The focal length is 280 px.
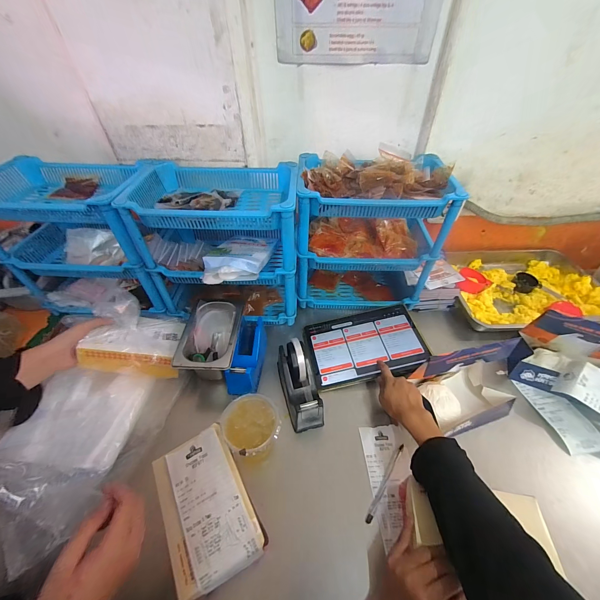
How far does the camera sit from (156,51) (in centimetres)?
46.8

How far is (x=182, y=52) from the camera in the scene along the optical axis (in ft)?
1.540

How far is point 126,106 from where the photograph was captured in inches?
20.64

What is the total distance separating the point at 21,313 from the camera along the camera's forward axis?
756 mm

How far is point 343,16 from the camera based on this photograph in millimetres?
491

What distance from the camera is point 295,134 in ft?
2.079

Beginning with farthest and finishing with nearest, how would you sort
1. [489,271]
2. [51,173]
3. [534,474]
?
[489,271] → [51,173] → [534,474]

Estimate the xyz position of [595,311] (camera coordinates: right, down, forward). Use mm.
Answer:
(737, 29, 688)

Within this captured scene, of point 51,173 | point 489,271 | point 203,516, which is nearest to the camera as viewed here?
point 203,516

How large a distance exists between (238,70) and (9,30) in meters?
0.471

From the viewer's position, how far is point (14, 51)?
1.851 feet

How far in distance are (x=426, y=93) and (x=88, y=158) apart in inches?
32.44

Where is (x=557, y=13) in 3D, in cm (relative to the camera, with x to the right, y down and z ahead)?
(44.9, -49.9, 48.1)

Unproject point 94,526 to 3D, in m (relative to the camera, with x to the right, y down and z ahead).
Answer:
(-0.211, 0.232, 0.283)

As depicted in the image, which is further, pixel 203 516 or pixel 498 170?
pixel 498 170

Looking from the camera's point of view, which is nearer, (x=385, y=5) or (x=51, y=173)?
(x=385, y=5)

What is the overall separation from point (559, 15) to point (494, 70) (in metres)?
0.104

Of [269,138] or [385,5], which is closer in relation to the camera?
[385,5]

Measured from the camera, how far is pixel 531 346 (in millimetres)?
600

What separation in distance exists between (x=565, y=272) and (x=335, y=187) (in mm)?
746

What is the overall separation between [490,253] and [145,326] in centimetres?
96.8

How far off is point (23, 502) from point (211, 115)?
69.4 cm

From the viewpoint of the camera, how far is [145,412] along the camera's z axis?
515 mm
